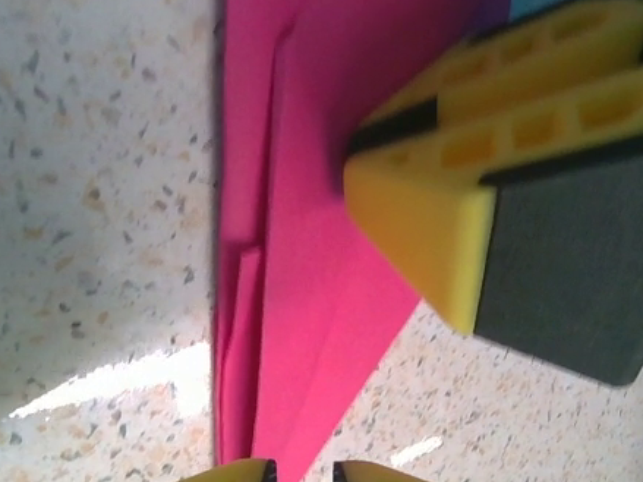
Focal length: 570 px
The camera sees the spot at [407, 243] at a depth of 4.5 in.
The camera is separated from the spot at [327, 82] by 4.9 in.
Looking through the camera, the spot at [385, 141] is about 5.1 in away.
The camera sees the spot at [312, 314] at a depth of 5.5 in.
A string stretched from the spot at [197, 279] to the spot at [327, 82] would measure 2.0 in.
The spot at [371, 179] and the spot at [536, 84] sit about 1.5 in from each other.
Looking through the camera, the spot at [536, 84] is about 4.7 in away.
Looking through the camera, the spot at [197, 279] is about 4.7 in away.
